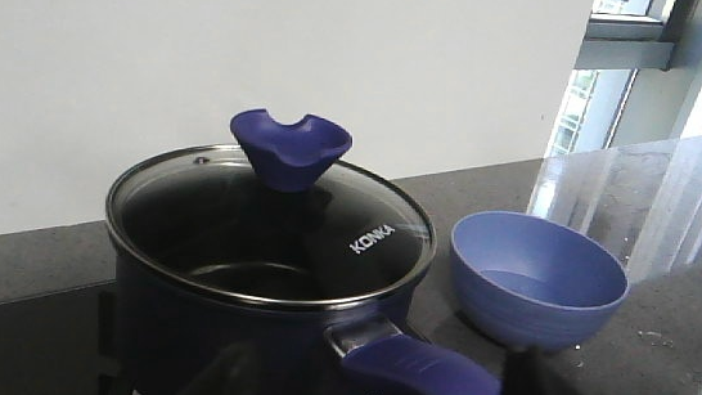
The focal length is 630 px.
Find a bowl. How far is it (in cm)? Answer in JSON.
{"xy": [534, 283], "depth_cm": 57.5}
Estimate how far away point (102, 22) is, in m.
0.485
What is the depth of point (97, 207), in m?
0.556
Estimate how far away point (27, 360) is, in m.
0.405
